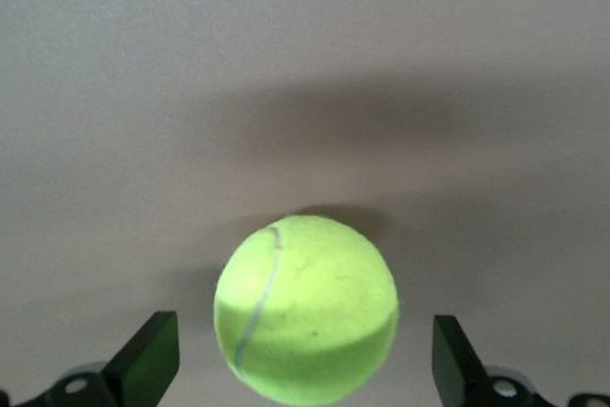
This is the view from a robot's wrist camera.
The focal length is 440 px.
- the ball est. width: 6.5 cm
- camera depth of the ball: 13.9 cm
